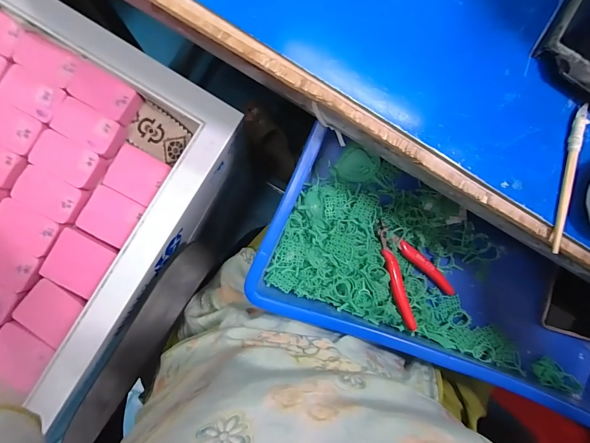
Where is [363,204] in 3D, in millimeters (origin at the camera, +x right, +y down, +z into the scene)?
(77, -19, 362)

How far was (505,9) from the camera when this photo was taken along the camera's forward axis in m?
0.252

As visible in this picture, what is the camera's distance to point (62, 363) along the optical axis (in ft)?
1.188

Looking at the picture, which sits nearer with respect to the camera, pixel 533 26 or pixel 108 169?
pixel 533 26

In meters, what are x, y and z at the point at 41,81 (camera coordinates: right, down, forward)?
(-0.302, -0.167, 0.386)

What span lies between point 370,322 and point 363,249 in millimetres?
80

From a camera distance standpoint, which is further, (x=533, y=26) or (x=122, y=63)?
(x=122, y=63)

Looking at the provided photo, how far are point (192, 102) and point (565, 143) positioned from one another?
0.369 meters

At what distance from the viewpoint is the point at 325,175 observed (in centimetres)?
36.8

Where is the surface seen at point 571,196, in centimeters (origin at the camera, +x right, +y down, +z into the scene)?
(20.8, -1.9, 24.3)

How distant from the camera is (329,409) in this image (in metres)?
0.217

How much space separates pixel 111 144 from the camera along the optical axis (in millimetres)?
399

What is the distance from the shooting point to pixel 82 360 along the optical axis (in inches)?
14.35

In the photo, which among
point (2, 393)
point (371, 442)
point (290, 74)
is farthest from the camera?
point (2, 393)

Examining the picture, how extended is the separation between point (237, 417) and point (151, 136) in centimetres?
35.9

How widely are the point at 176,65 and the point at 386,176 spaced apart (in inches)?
30.30

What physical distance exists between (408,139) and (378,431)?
0.209m

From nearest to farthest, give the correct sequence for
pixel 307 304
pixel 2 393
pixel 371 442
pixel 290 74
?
pixel 371 442, pixel 290 74, pixel 307 304, pixel 2 393

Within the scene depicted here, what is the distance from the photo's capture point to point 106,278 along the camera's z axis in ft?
1.219

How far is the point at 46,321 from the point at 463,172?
470 mm

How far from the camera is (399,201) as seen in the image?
1.219 ft

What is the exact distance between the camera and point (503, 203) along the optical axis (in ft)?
0.822

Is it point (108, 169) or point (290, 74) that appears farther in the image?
point (108, 169)
